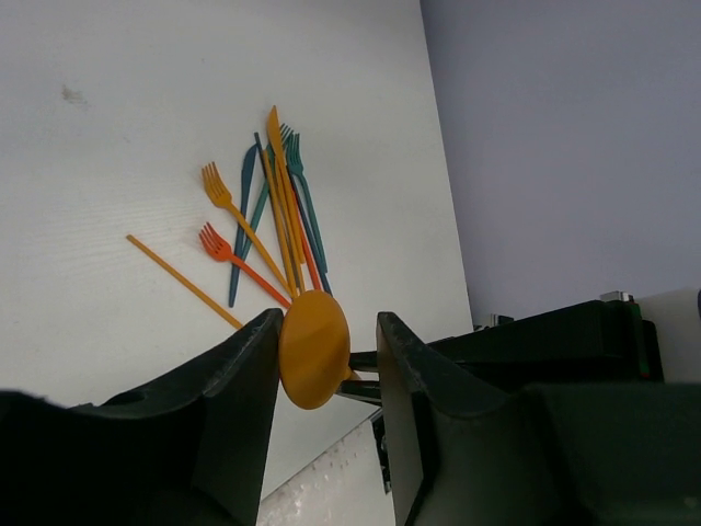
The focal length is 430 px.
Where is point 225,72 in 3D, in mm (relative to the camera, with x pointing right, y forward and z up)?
(-131, 461, 213)

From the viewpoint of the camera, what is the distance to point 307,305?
147 millimetres

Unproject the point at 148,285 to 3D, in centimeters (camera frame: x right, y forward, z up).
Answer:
(-18.2, 39.3, -1.4)

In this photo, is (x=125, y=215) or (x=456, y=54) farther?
(x=456, y=54)

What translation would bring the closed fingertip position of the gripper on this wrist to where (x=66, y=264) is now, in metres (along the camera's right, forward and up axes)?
(-0.222, 0.195, 0.021)

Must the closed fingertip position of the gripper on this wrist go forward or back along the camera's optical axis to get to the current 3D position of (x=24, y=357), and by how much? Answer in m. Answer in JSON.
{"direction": "forward", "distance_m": 0.172}

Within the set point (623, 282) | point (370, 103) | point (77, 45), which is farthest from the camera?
point (623, 282)

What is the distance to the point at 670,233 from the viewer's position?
64.7cm

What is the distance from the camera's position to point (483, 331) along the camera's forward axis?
189 millimetres

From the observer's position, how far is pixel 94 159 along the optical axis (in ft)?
1.190

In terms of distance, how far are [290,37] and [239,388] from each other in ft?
1.794

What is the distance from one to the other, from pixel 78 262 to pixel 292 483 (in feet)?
1.118

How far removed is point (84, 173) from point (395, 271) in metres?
0.443

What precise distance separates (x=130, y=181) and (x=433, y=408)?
1.292ft

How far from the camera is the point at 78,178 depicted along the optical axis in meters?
0.353

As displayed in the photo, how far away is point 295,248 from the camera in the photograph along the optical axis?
516mm

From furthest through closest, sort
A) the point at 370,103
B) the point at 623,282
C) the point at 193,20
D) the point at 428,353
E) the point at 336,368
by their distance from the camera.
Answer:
the point at 623,282 > the point at 370,103 > the point at 193,20 > the point at 336,368 > the point at 428,353

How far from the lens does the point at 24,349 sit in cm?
32.2

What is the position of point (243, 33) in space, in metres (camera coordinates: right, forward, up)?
(-0.116, 0.481, 0.268)

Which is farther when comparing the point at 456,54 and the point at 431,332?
the point at 456,54

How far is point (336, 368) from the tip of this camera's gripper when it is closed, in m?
0.019

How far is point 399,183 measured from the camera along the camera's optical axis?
2.271 ft

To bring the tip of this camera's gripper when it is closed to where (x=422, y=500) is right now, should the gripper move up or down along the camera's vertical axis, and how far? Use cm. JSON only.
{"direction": "down", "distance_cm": 2.1}

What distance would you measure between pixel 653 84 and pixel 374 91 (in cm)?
40.8

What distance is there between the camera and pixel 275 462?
0.488 meters

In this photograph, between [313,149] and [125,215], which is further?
[313,149]
